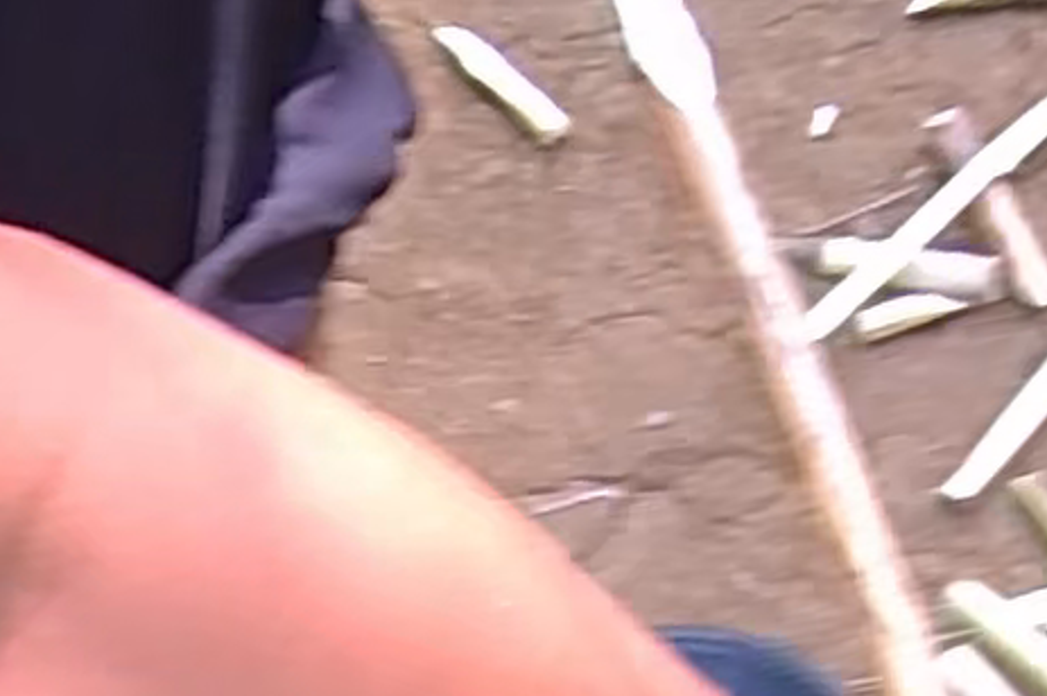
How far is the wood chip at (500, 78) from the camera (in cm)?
63.7
